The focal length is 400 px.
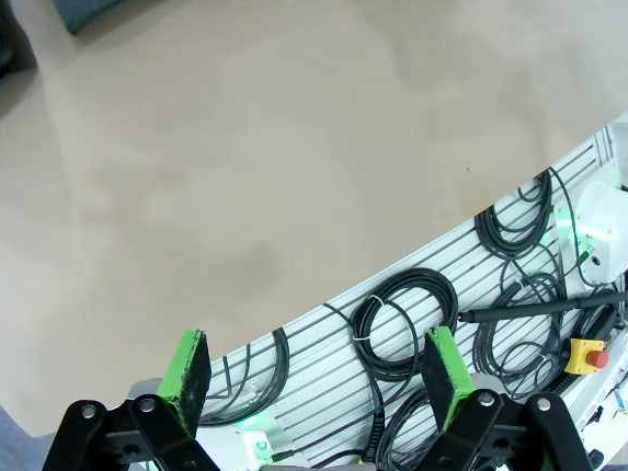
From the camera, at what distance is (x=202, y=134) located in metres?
0.329

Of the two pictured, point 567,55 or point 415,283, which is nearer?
point 567,55

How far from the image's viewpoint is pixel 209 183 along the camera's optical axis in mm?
340

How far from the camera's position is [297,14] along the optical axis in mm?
325

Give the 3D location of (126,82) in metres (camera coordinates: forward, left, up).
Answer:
(0.301, 0.163, 0.133)

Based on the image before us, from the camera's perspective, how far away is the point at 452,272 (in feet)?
1.970

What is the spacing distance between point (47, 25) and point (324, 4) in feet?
0.863

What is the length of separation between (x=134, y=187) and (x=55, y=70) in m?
0.136

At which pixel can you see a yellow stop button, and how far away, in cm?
(584,355), 66.0 cm

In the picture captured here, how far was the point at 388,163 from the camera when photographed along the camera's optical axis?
0.378 m

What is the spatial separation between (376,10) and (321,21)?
59 millimetres

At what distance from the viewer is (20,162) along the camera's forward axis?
0.947 ft

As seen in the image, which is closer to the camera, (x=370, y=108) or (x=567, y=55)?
(x=370, y=108)

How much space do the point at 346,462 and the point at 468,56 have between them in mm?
648

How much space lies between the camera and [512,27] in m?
0.382

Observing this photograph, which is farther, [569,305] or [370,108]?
[569,305]

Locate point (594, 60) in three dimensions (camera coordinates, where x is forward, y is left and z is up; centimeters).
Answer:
(42.4, -40.4, 24.7)

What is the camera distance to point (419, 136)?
380 millimetres
